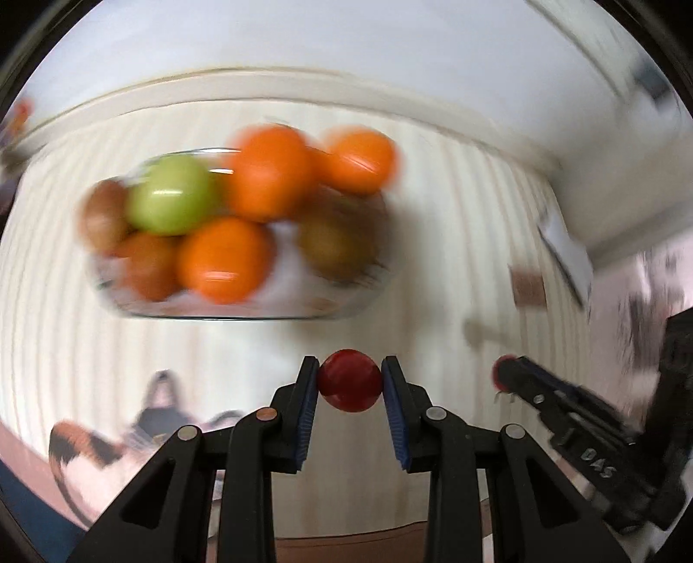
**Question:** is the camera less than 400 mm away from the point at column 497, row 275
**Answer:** yep

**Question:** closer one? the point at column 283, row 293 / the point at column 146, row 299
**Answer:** the point at column 146, row 299

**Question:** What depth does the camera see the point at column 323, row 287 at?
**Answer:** I'd say 222 mm.

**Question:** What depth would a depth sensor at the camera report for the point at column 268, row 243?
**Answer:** I'd estimate 181 mm.

